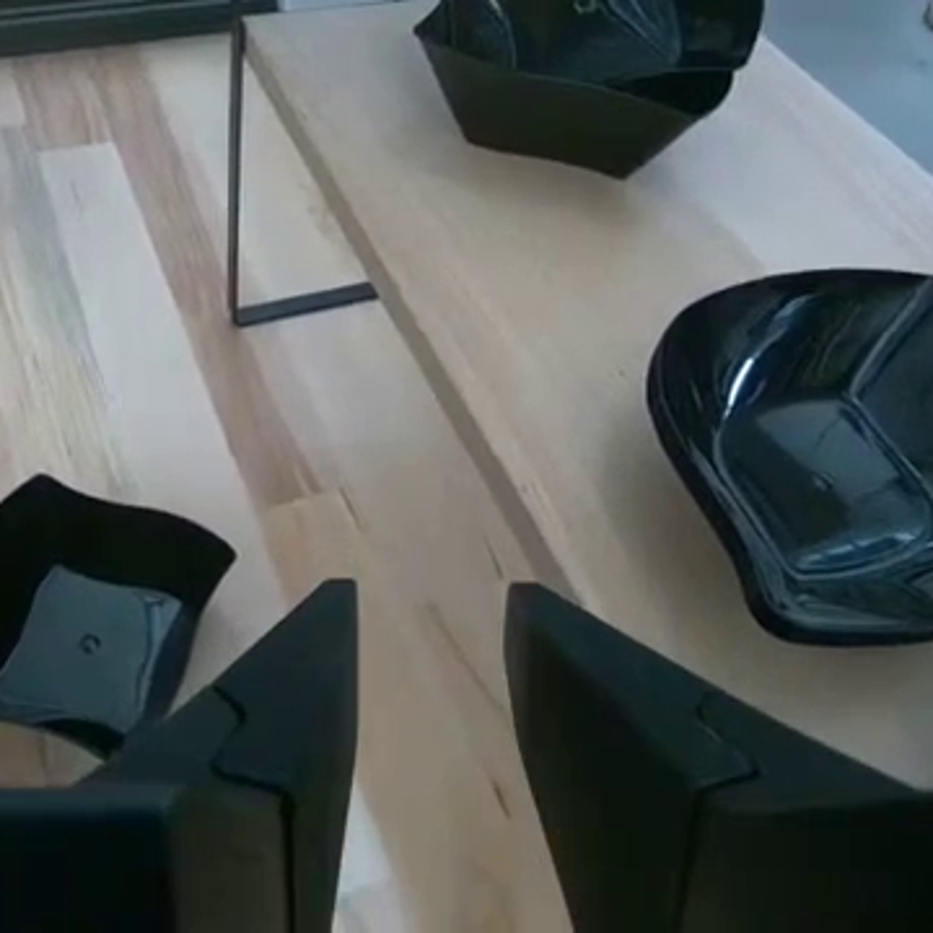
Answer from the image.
What side-to-side motion aligns the claw with the squarish plate at pixel <68, 620>?

I'd say 0.114 m to the left.

Is the roundish plate at pixel <869, 454> right of the gripper or left of it?

Right, no doubt.

how far is the roundish plate at pixel <869, 454> in front of gripper along the direction its pointing

Close to 0.069 m.

